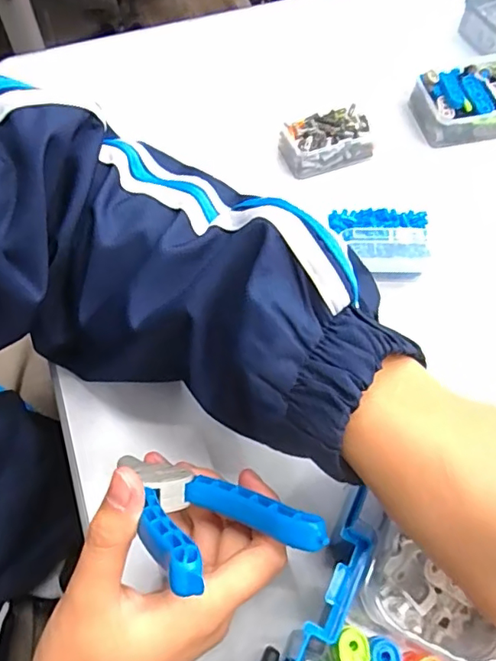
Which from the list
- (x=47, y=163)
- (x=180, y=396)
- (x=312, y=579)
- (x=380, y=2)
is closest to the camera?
(x=47, y=163)

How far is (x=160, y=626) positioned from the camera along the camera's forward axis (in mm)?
223

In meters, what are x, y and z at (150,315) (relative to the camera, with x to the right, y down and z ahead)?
(-0.045, -0.007, 0.246)

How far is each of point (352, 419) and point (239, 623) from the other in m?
0.161

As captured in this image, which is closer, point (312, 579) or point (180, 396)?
point (312, 579)

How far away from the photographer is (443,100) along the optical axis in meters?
0.434

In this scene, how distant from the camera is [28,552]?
398 mm

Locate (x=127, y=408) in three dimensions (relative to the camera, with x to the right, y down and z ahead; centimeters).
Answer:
(-7.7, 5.0, 34.0)

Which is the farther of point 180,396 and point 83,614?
point 180,396

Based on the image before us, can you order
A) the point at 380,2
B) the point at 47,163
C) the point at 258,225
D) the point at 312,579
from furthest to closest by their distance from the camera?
the point at 380,2 → the point at 312,579 → the point at 47,163 → the point at 258,225

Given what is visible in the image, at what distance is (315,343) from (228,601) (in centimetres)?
11.9

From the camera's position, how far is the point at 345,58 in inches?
23.44

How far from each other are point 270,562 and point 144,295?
13.3 cm

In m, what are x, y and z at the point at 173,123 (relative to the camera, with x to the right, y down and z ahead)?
(-0.087, -0.239, 0.624)

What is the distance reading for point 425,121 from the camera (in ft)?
1.461

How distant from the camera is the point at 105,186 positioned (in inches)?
10.66

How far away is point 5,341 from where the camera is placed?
307mm

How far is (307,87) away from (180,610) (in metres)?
0.564

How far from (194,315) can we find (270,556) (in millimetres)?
112

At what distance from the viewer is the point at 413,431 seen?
0.623 feet

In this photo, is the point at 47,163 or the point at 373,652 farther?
the point at 47,163

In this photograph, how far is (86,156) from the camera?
0.269 m

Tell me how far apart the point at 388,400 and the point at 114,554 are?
129 millimetres
